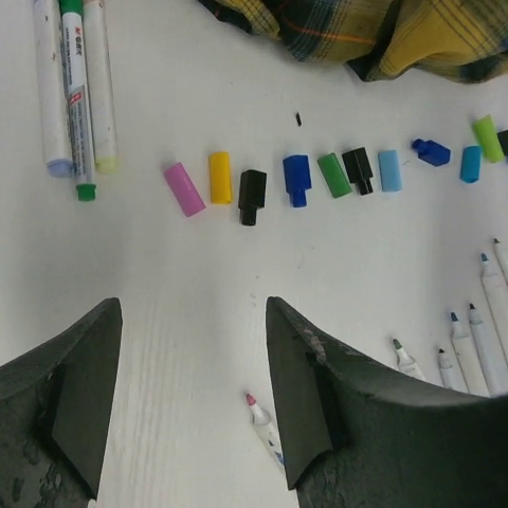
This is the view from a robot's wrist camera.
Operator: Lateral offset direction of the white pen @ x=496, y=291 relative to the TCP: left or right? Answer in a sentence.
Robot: To bring the tool in line with the white pen @ x=496, y=291, nudge it right.
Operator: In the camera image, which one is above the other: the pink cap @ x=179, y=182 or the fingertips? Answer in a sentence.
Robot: The pink cap @ x=179, y=182 appears above the fingertips in the camera image.
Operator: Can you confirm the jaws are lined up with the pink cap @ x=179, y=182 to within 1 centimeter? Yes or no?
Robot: no
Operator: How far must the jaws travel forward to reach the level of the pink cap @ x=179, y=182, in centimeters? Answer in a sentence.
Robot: For the fingertips to be even with the pink cap @ x=179, y=182, the arm must advance 10.2 centimeters.
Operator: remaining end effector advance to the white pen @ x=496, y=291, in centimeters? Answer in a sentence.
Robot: The gripper's remaining advance to be level with the white pen @ x=496, y=291 is 11.4 centimeters.
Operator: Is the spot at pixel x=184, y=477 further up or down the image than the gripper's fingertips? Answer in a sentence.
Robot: The spot at pixel x=184, y=477 is further down in the image.
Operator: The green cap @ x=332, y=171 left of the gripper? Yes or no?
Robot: no
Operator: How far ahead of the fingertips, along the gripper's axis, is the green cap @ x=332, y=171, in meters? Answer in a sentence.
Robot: In the pointing direction, the distance still to close between the jaws and the green cap @ x=332, y=171 is 0.143 meters.
